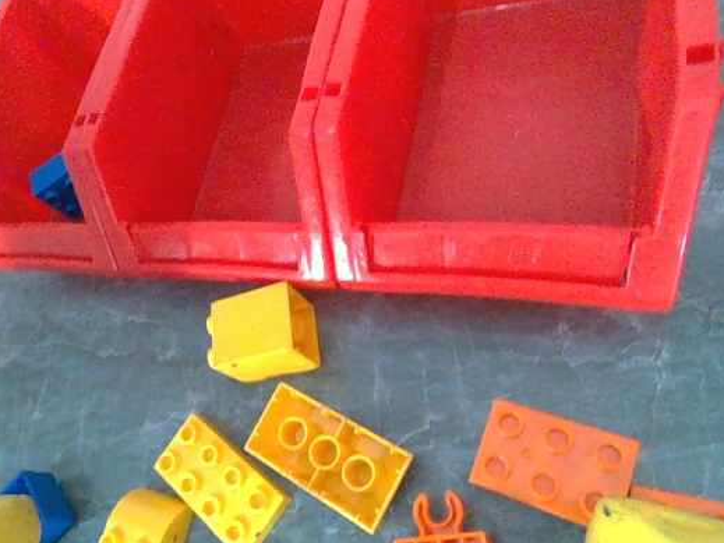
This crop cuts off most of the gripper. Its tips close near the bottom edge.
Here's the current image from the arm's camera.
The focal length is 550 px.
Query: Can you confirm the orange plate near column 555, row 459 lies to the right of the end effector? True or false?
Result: true
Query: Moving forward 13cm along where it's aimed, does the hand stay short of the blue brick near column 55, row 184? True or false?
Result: true
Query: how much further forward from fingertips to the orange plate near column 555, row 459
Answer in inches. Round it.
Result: about 3in
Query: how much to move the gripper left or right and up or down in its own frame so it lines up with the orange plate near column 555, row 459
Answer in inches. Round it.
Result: right 3in and down 2in
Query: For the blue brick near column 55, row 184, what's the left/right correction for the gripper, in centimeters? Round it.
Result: left 15cm
